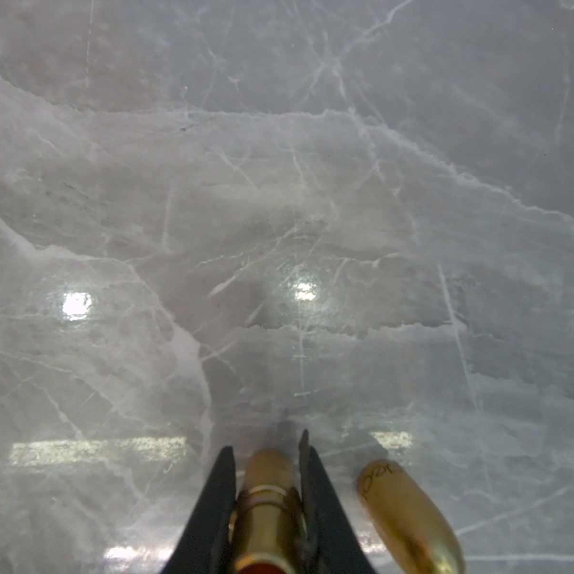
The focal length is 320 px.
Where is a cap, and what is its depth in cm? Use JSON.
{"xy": [406, 516], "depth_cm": 9.2}
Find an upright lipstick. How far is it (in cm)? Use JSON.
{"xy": [266, 502], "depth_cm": 7.8}
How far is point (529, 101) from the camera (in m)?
0.129
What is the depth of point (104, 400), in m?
0.118
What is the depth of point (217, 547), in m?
0.062
